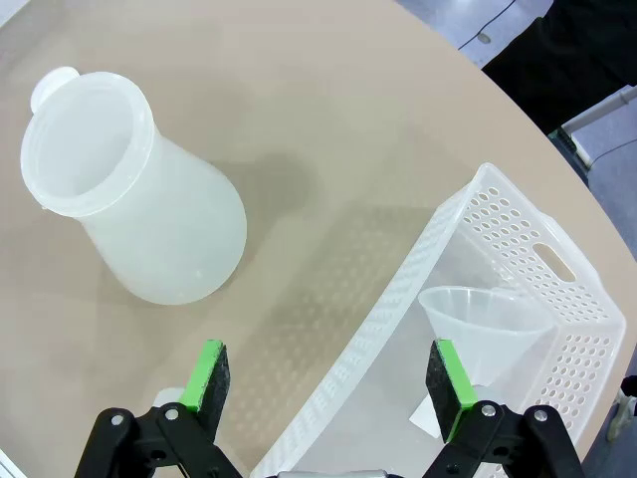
Range to the point at [284, 435] in inches?
Answer:
9.2 in.
From the camera, how far is the point at [259, 29] in inches?
Answer:
11.2 in.
From this vantage point, how far off is the point at [499, 282] in inches?
Answer:
11.7 in.
How far off is the point at [477, 57] from whoever took this picture in inches?
Answer:
57.2 in.
